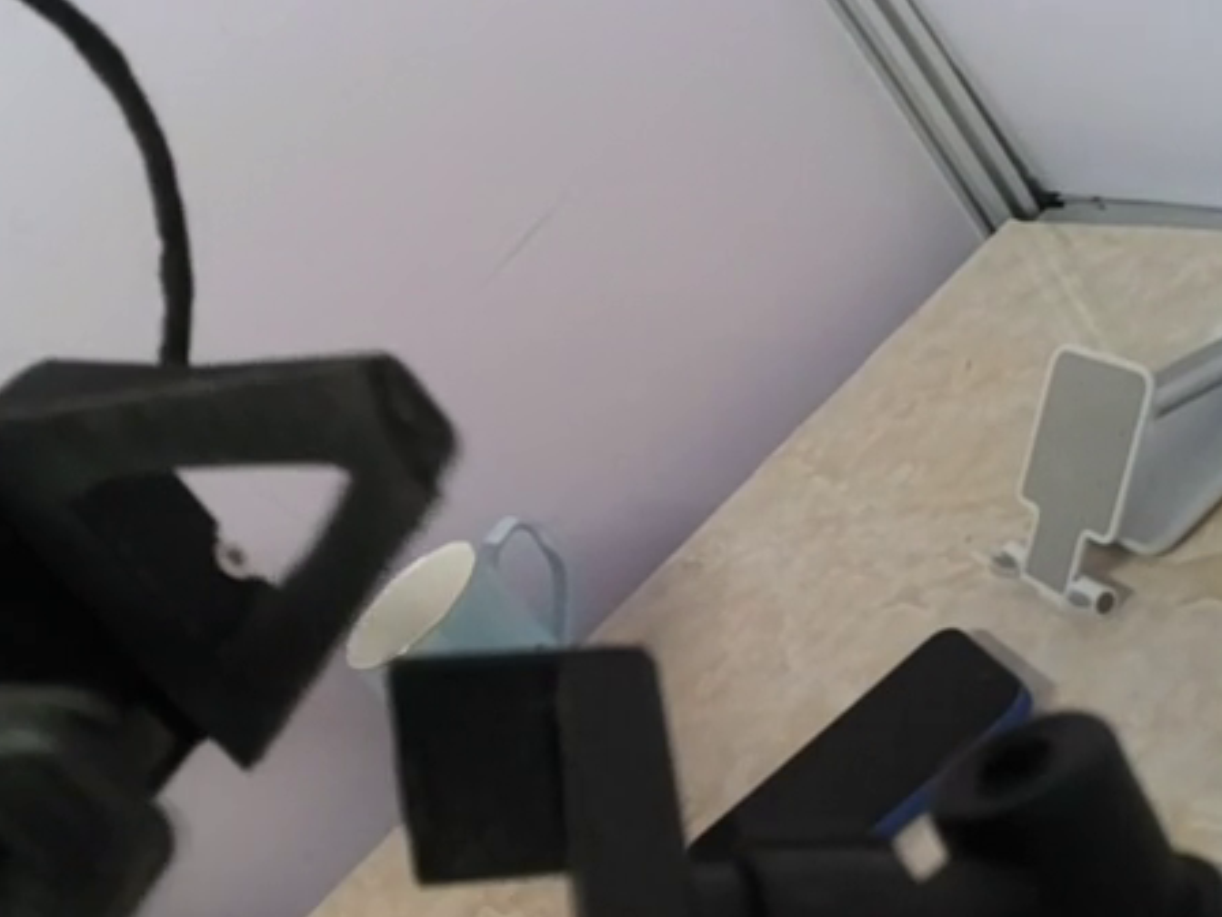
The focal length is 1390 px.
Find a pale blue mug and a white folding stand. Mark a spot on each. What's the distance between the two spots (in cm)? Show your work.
Pale blue mug: at (445, 601), depth ≈ 67.2 cm
White folding stand: at (1089, 473), depth ≈ 50.7 cm
Gap in the image plane ≈ 25.9 cm
Depth gap = 67.2 − 50.7 = 16.5 cm
Distance = √(gap in the image plane² + depth gap²) = √(25.9² + 16.5²) = 30.7 cm
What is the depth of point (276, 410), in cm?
16.9
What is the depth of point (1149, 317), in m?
0.619
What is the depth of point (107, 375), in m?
0.193
